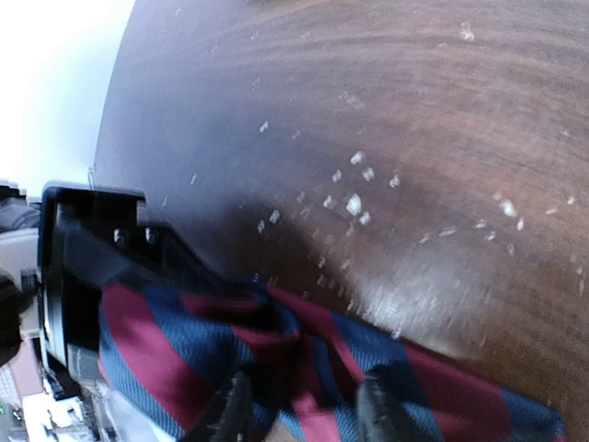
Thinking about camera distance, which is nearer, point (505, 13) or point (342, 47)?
point (505, 13)

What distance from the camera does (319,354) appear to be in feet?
0.323

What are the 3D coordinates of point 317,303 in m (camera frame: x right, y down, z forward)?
(0.007, 0.031, 0.113)

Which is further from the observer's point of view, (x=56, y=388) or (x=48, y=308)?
(x=56, y=388)

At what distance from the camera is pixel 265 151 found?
136 mm

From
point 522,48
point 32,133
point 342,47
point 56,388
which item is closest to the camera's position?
point 522,48

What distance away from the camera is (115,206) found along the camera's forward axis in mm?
152

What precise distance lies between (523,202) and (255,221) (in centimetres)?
10.8

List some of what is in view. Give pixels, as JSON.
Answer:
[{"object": "rumpled tie", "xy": [184, 341]}]

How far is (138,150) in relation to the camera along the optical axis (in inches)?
11.21

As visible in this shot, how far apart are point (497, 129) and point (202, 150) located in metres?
0.157

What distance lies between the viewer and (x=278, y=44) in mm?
133

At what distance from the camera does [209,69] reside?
0.595 feet

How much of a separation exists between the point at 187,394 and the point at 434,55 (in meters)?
0.131

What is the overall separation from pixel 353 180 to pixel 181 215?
136 millimetres

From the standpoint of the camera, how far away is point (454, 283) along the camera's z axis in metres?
0.077

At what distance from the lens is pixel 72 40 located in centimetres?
44.6

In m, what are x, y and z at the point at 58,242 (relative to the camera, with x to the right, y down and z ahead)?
(-0.106, 0.010, 0.109)
